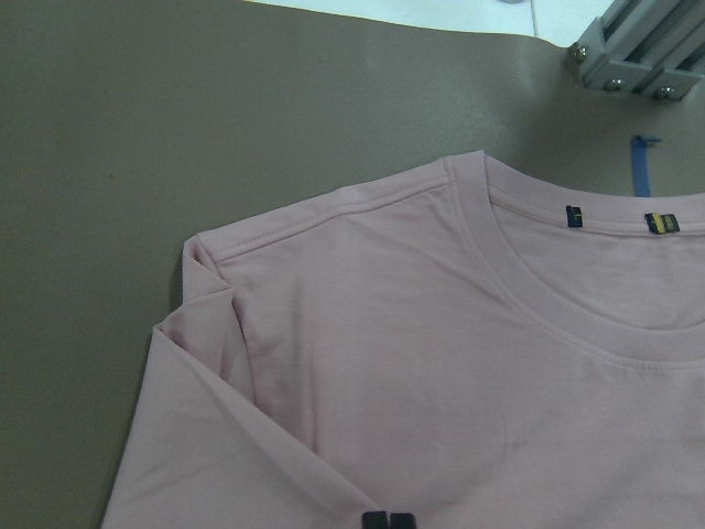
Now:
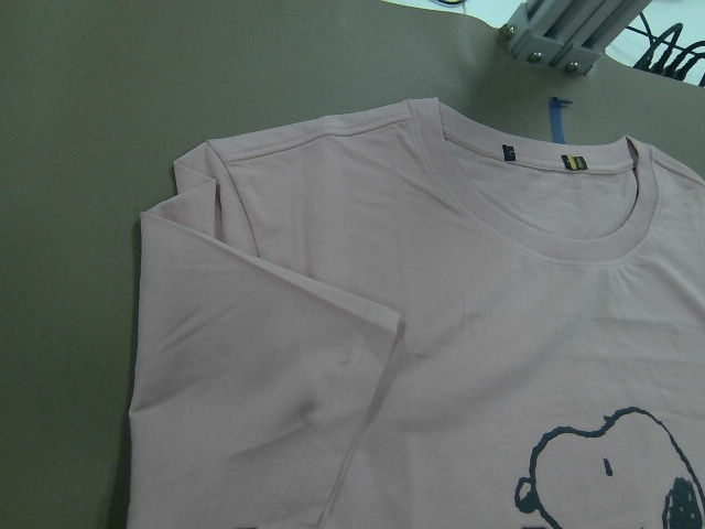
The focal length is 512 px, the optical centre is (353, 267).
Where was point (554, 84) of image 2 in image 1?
[638, 117]
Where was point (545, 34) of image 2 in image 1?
[627, 58]
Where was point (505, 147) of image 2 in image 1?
[569, 208]
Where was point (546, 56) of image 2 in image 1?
[629, 83]
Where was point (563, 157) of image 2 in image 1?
[647, 216]
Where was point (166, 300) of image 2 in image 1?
[142, 441]
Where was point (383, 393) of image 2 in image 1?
out of view
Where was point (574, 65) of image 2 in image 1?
[666, 91]
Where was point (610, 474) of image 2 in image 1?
out of view
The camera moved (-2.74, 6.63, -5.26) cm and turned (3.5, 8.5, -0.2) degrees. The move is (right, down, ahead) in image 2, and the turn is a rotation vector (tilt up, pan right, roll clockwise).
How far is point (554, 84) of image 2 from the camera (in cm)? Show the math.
Match in image 1: (638, 117)
Lens distortion: small
Corrected for the turn = (638, 117) rotated by (-3.5, -8.5, 0.2) degrees = (542, 160)
Parallax in y = 160 − 84 = 76 px
Pixels from centre = 160 − 267 = -107 px
Depth = (focal length × move down − pixels from centre × move ahead) / parallax = (512 × 6.63 − (-107) × (-5.26)) / 76 = (3394.56 − 562.82) / 76 = 2831.74 / 76 = 37.3 cm
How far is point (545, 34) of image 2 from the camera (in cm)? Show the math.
Match in image 1: (627, 58)
Lens distortion: small
Corrected for the turn = (627, 58) rotated by (-3.5, -8.5, 0.2) degrees = (532, 106)
Parallax in y = 106 − 34 = 72 px
Pixels from centre = 106 − 267 = -161 px
Depth = (focal length × move down − pixels from centre × move ahead) / parallax = (512 × 6.63 − (-161) × (-5.26)) / 72 = (3394.56 − 846.86) / 72 = 2547.7 / 72 = 35.4 cm
